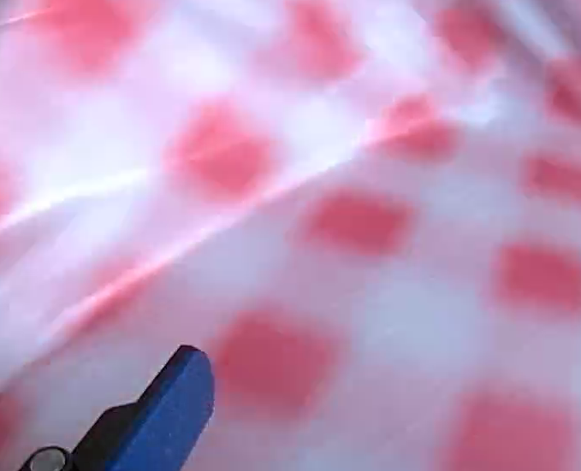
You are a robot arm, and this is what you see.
Looking at this photo, what's the depth of the spot at pixel x=264, y=447, in cm? Answer: That's 20.3 centimeters.
Roughly how far is the spot at pixel x=57, y=440 from the spot at pixel x=577, y=205 in the actual scene, in cm? Answer: Just about 33.5 centimeters.
For this image, determine the depth of the spot at pixel x=14, y=426. Report lengths in cm. Answer: Roughly 20.6 centimeters from the viewpoint.
Which sits in front relative to the camera, the spot at pixel x=449, y=286 or the spot at pixel x=577, y=205? Answer: The spot at pixel x=449, y=286 is the nearer one.
Compare the depth of the spot at pixel x=57, y=440 and the spot at pixel x=406, y=225; which is closer to the camera? Answer: The spot at pixel x=57, y=440 sits closer.
